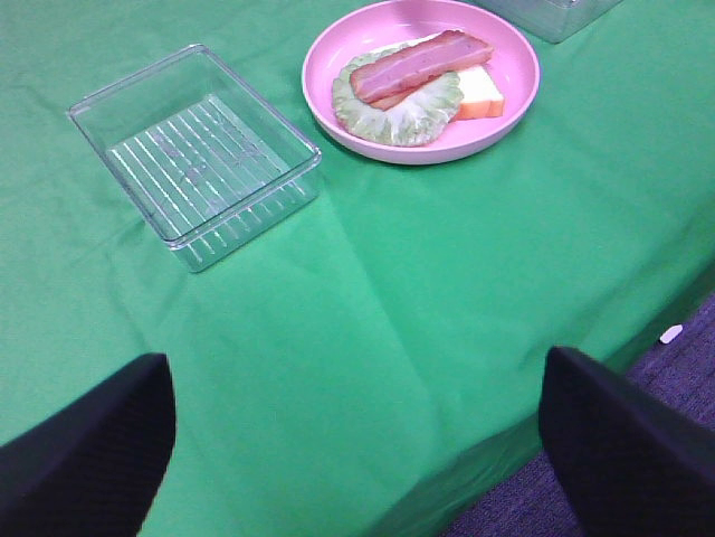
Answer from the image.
(1) right shift needed to reach the bacon strip at column 410, row 67?
Solution: yes
(2) how far ahead of the gripper tips is the bacon strip at column 410, row 67 along its axis
Answer in centimetres.
Solution: Roughly 41.0 cm.
(3) In the gripper's camera frame: up or down to point at the bacon strip at column 410, row 67?
Solution: Up, in the image.
